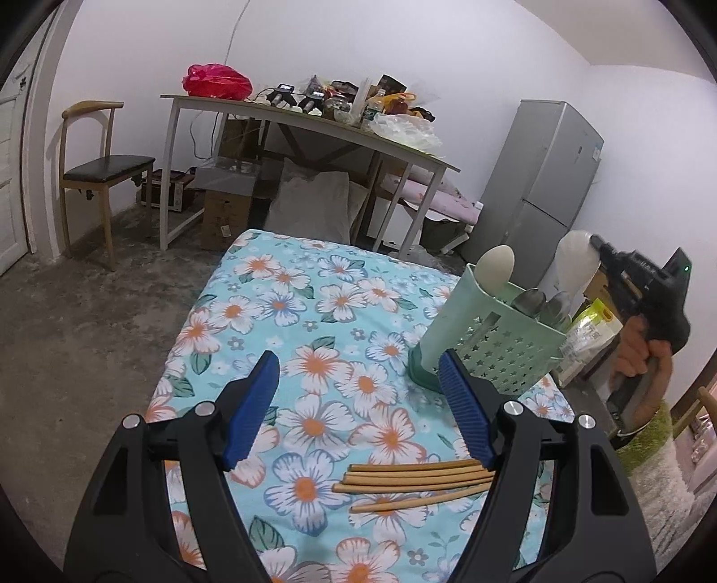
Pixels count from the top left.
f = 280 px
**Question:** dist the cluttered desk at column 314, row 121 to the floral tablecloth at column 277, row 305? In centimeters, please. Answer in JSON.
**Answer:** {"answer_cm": 78.4}

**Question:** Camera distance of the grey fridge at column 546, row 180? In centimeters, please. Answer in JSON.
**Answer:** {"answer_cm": 160.8}

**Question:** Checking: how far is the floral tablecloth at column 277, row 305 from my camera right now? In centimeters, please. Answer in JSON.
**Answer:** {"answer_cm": 33.9}

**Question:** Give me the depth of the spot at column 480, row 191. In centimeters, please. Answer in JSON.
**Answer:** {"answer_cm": 227.1}

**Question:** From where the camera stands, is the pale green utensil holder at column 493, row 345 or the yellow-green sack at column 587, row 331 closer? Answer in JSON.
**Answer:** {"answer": "pale green utensil holder"}

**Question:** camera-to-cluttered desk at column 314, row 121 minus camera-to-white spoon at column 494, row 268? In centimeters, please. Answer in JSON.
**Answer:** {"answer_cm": 59.6}

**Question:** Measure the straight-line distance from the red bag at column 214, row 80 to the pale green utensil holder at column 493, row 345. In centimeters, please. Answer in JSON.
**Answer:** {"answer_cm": 116.2}

